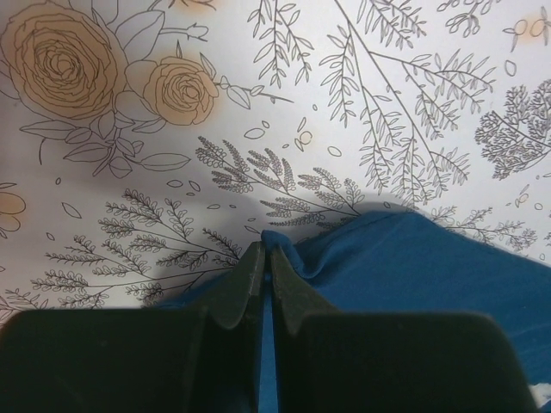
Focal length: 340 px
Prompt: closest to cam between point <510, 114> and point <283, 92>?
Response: point <283, 92>

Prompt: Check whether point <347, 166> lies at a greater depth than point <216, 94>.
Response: yes

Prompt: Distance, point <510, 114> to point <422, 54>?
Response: around 6.4 centimeters

